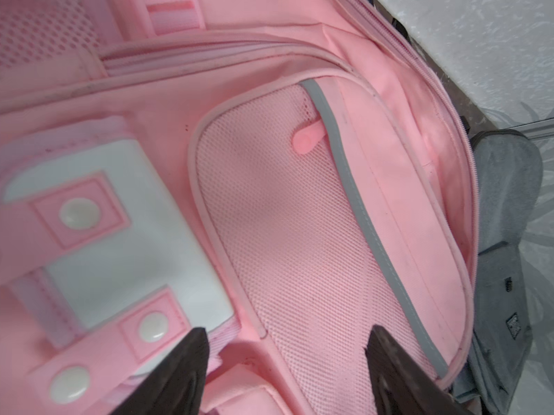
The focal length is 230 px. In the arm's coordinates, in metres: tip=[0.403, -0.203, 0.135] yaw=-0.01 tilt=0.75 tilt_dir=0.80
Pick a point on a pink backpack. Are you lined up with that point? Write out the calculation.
Pink backpack: at (216, 162)
Going straight down, the gripper lands at: (251, 308)
Offset right in the picture ≈ -0.017 m
Offset up in the picture ≈ 0.074 m
Picture right, in the arm's axes = (cos(yaw), sin(yaw)) = (cos(-0.01), sin(-0.01)) = (1.000, -0.010)
Picture up, in the arm's axes = (-sin(yaw), cos(yaw)) = (0.010, 1.000)
Move = offset right × picture right + offset up × picture up = -0.017 × (1.000, -0.010) + 0.074 × (0.010, 1.000) = (-0.016, 0.074) m
Goal = tip + move = (0.403, -0.203) + (-0.016, 0.074) = (0.387, -0.129) m
Distance to move = √((-0.016)² + 0.074²) = 0.076 m
Lined up (within 0.02 m)? 0.076 ≥ 0.02, so no
